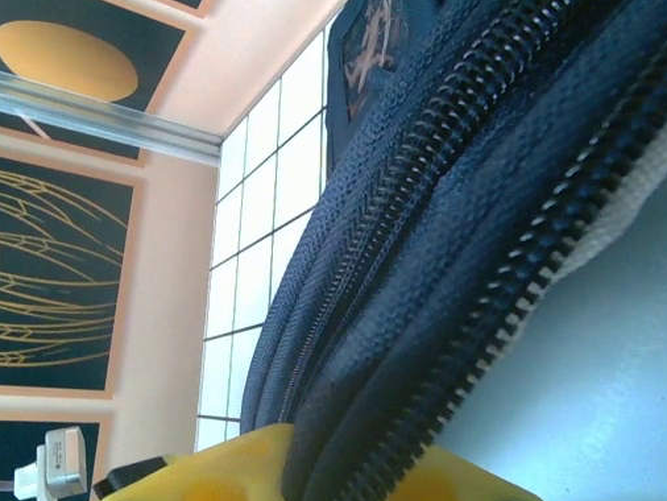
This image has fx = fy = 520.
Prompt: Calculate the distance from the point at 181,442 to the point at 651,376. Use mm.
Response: Estimated: 642mm.

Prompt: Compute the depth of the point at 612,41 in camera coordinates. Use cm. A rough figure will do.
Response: Maybe 7cm.

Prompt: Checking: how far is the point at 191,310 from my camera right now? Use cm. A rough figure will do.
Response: That's 79cm.

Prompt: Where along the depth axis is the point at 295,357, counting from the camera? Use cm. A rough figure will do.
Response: I'd say 10cm.

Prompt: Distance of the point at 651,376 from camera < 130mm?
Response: No

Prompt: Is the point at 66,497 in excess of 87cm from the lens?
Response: No

